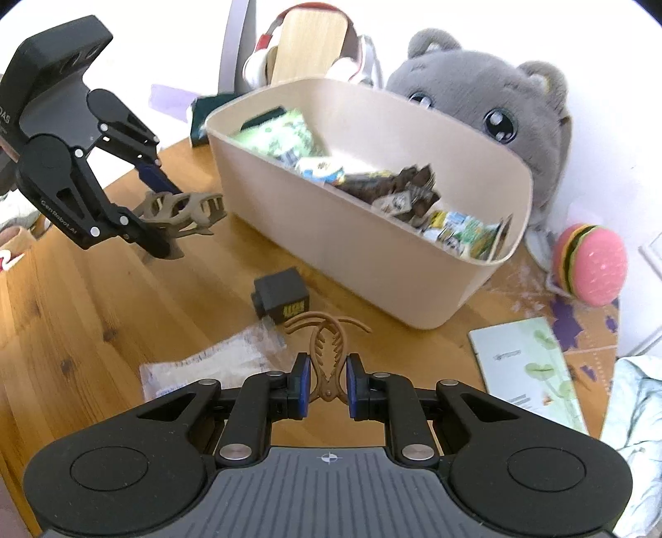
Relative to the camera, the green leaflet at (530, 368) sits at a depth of 10.2 in.
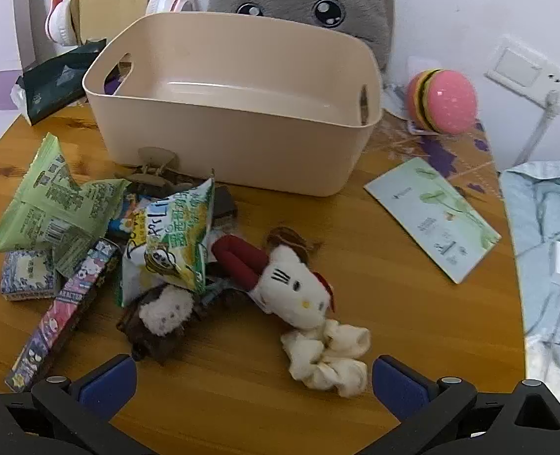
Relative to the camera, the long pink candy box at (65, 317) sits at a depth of 10.4 in.
